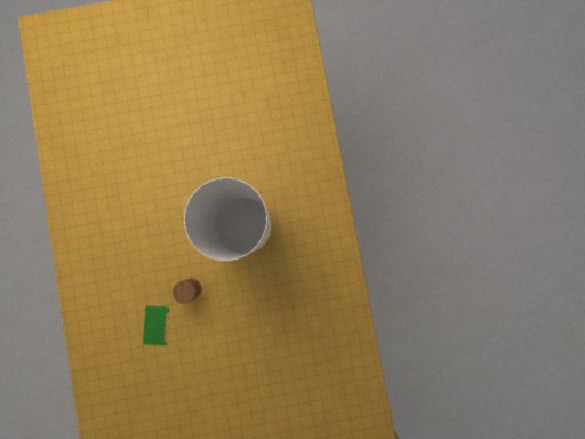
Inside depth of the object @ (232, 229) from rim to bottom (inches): 9 in
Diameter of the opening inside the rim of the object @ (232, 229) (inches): 5 in
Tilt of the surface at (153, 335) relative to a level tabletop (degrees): 0 deg
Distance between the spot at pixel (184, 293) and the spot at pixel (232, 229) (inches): 7 in
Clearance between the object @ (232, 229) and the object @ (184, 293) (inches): 4 in
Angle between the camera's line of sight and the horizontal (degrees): 87 deg
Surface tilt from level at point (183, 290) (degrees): 0 deg
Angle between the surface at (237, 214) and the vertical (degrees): 90 deg
